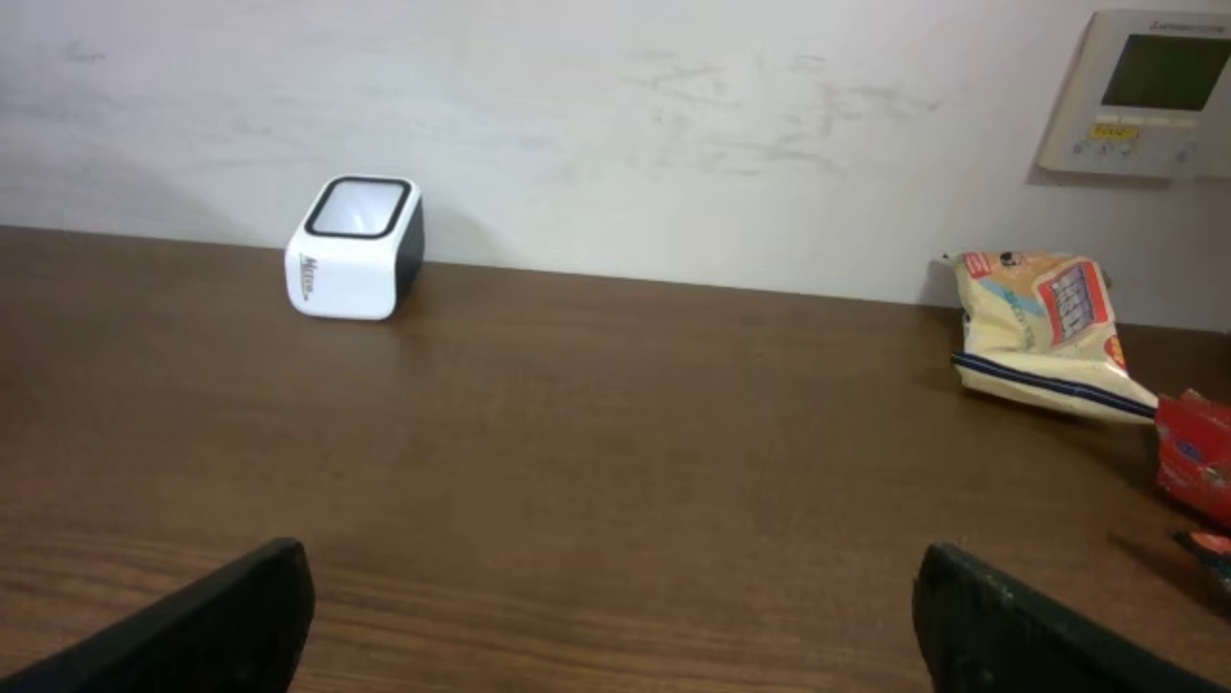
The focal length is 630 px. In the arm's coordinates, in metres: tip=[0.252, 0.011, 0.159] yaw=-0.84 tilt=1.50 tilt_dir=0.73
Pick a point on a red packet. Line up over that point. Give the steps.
Red packet: at (1199, 453)
Where the gripper would land: below the picture
Offset right in the picture ≈ 0.339 m
Offset up in the picture ≈ 0.213 m
Picture right, in the arm's axes = (cos(yaw), sin(yaw)) = (cos(-0.84), sin(-0.84)) = (0.667, -0.745)
Picture up, in the arm's axes = (-sin(yaw), cos(yaw)) = (0.745, 0.667)
Move = offset right × picture right + offset up × picture up = 0.339 × (0.667, -0.745) + 0.213 × (0.745, 0.667) = (0.385, -0.110) m
New position = tip + move = (0.252, 0.011) + (0.385, -0.110) = (0.637, -0.099) m
Length of the move = √(0.385² + (-0.110)²) = 0.400 m
Lined up before the move (within 0.02 m)? 0.400 ≥ 0.02, so no
